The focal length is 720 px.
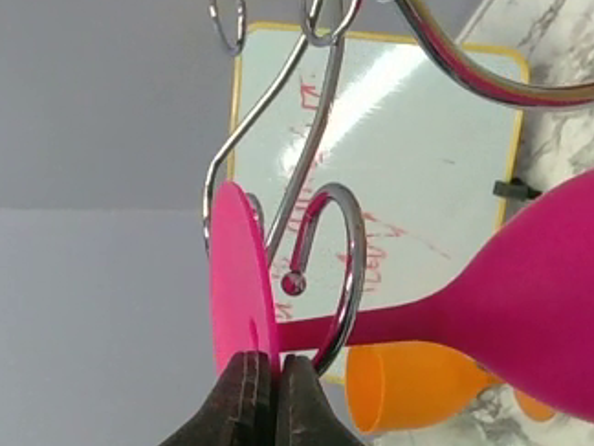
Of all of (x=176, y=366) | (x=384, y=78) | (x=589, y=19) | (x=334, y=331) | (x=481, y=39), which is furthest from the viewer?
(x=176, y=366)

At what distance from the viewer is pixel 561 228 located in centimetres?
15.2

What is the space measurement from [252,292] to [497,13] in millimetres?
651

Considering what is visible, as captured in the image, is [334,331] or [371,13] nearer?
[334,331]

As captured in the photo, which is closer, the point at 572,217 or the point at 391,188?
the point at 572,217

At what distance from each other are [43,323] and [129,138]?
11.52 inches

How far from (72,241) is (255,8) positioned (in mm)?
495

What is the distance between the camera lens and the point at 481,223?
2.169 feet

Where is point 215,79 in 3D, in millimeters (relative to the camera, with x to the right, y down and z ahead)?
(-91, -159, 817)

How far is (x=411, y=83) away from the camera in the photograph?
66.1cm

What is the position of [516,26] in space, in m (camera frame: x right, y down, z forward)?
(0.208, -0.186, 0.691)

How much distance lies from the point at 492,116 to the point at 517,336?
1.706 ft

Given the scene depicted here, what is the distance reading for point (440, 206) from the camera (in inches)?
26.49

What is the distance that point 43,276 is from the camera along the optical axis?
1017 mm

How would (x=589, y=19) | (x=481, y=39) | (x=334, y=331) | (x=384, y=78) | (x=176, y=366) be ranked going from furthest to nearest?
(x=176, y=366) → (x=481, y=39) → (x=384, y=78) → (x=589, y=19) → (x=334, y=331)

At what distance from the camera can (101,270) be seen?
1.043 metres

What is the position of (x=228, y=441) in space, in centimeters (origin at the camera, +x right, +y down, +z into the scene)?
(-0.9, 2.8, 9.2)

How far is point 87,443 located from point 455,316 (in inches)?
34.55

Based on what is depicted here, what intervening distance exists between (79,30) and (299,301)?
34.8cm

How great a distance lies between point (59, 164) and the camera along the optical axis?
94.9 centimetres

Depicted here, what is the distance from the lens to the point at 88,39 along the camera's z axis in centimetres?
73.4

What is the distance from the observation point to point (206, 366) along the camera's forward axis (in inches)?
39.94

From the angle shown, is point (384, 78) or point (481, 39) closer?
point (384, 78)
